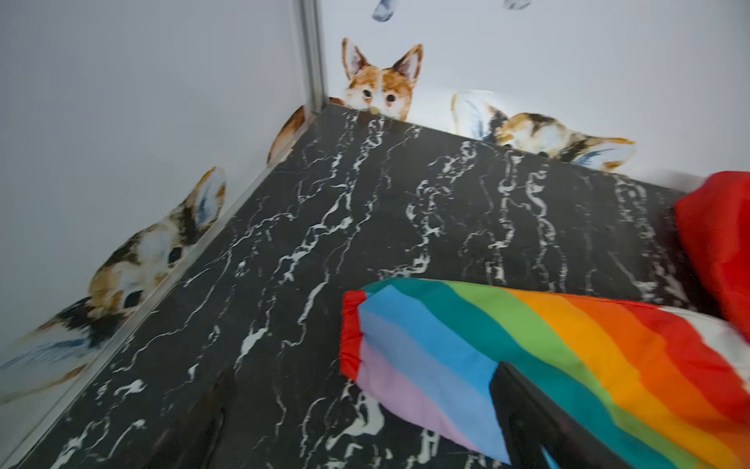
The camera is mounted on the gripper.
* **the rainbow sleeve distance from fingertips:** 290 millimetres
